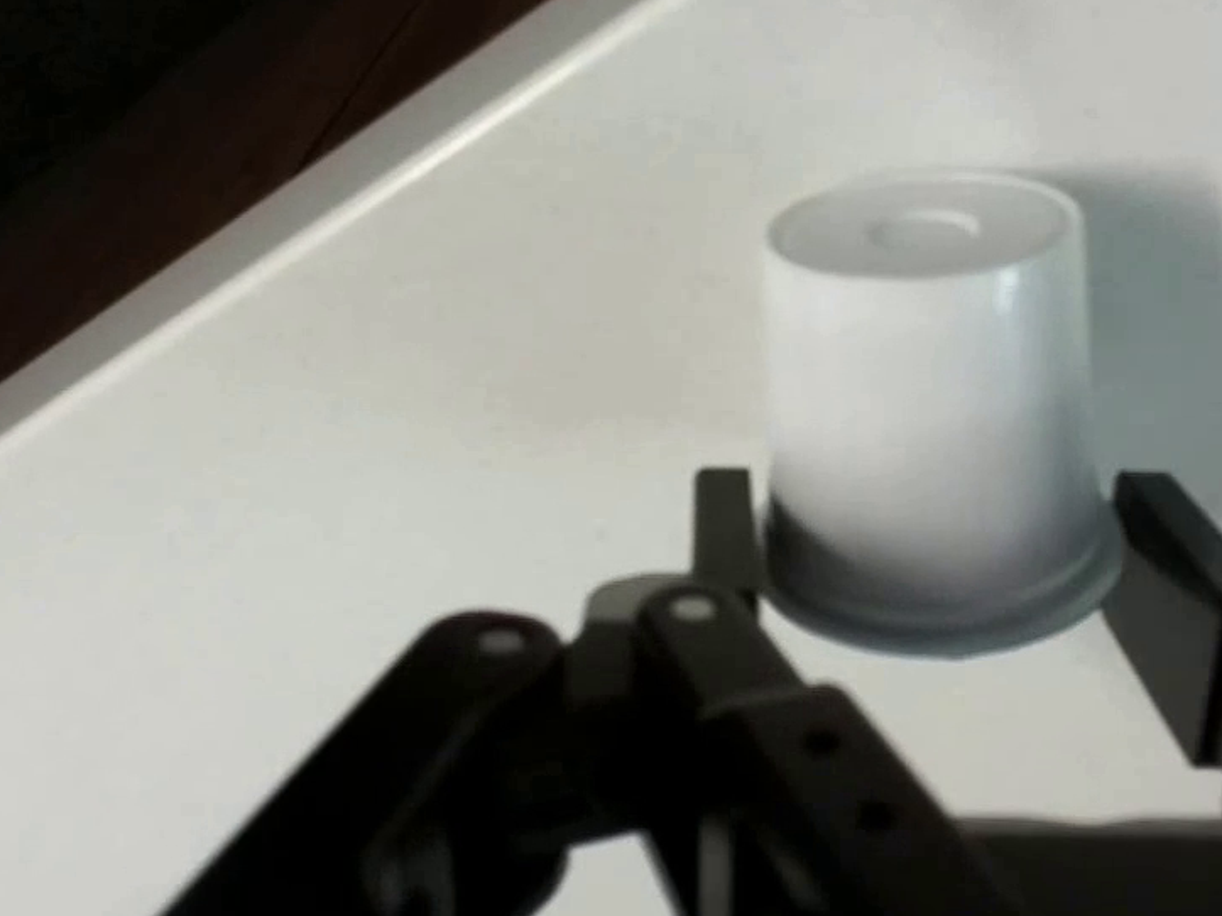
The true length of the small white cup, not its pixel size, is sixty-one millimetres.
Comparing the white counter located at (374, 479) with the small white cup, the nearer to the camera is the small white cup.
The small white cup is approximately thirty-nine millimetres in width.
